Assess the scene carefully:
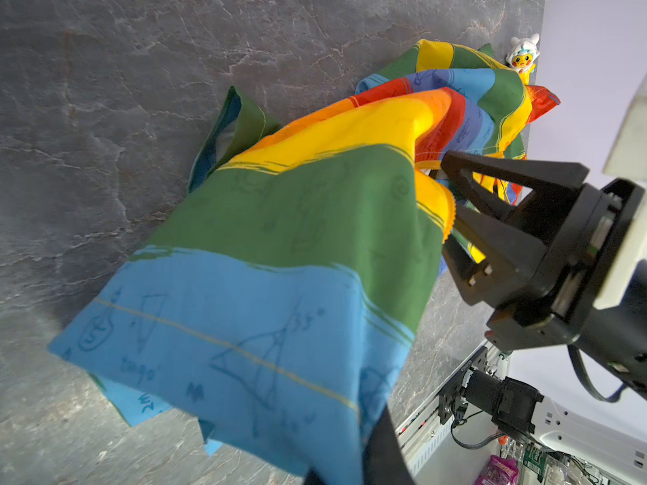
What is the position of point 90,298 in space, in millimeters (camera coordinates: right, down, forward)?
(-129, 29, 169)

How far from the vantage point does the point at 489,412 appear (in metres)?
0.073

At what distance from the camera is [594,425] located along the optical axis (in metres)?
0.353

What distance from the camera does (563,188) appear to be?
0.135 metres

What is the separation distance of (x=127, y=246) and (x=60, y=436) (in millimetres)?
105

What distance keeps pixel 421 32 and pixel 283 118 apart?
0.213 metres

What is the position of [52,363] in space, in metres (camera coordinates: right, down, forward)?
(-0.144, 0.061, 0.165)

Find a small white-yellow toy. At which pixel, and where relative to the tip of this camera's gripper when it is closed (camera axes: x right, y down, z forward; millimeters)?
(522, 57), offset (322, -337, 322)

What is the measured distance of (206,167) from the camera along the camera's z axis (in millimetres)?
189

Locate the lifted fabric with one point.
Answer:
(273,251)

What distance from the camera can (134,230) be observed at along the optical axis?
176 mm

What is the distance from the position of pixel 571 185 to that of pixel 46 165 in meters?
0.271

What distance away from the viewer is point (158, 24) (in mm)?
166

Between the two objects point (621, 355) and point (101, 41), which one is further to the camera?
point (101, 41)

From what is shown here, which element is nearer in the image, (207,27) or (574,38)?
(207,27)

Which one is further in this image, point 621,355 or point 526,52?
point 526,52

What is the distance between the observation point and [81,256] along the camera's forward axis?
6.46 inches

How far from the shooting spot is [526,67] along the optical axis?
0.424m
